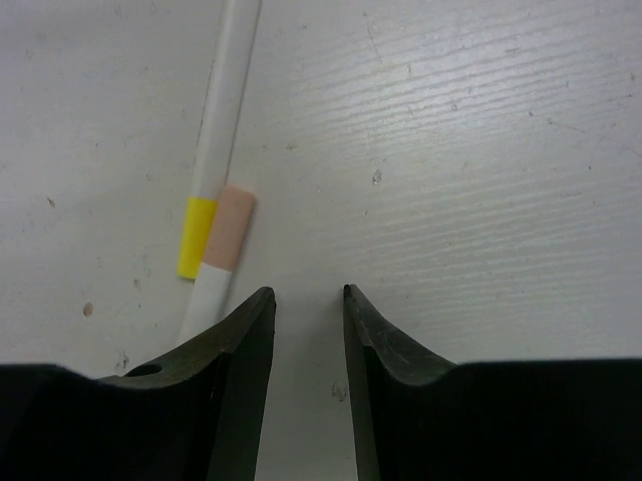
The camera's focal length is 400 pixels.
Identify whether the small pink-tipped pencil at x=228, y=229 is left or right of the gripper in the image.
Left
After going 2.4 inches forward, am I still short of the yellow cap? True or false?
False
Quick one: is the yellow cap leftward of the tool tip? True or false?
True
